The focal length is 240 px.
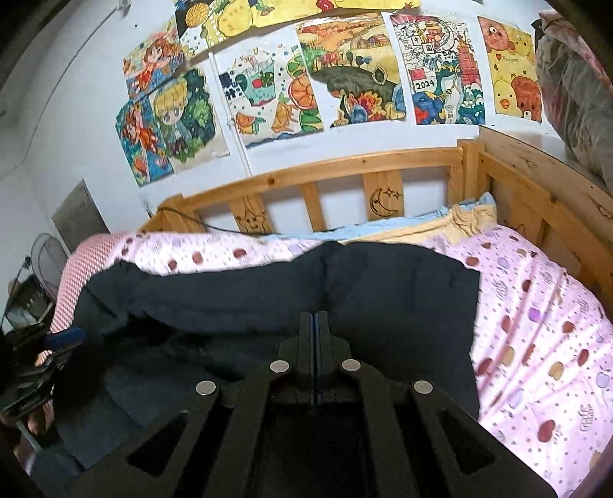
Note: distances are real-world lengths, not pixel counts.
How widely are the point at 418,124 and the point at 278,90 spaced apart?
1.416 ft

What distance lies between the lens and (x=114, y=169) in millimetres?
782

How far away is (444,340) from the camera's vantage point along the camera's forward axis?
13.8 cm

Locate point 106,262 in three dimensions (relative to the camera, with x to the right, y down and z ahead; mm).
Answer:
(-373, 6, 318)

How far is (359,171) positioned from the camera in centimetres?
64.7

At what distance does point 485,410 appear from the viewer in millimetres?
119

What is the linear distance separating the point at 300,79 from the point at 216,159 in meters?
0.394

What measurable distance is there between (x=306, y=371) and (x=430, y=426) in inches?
1.91

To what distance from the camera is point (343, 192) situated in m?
0.726

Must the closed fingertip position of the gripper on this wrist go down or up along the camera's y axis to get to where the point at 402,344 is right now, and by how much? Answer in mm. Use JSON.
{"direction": "down", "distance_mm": 21}

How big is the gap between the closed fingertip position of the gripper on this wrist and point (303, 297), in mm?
56

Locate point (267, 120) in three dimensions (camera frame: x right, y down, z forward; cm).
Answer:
(-12.8, -42.8, 63.5)

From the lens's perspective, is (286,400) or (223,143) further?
(223,143)

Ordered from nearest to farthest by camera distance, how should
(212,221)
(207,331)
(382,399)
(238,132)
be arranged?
(382,399), (207,331), (238,132), (212,221)

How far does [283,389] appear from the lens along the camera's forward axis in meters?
0.075

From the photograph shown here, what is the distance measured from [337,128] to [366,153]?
118mm

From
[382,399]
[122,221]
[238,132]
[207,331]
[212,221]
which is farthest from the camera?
[122,221]

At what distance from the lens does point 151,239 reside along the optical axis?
1.145 feet

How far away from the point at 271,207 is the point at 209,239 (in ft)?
1.475

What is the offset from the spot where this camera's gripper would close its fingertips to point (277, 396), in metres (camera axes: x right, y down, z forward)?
(-0.012, 0.010, -0.058)

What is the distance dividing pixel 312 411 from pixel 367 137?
724 millimetres

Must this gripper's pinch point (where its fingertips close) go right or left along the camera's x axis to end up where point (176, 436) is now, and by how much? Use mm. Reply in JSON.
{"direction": "left", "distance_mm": 40}

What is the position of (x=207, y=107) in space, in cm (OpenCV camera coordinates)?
(-33.3, -50.0, 61.4)

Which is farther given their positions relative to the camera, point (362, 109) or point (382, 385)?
point (362, 109)

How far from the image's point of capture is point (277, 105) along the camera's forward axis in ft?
1.977

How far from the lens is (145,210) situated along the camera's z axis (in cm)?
90.3

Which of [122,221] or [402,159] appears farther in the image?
[122,221]
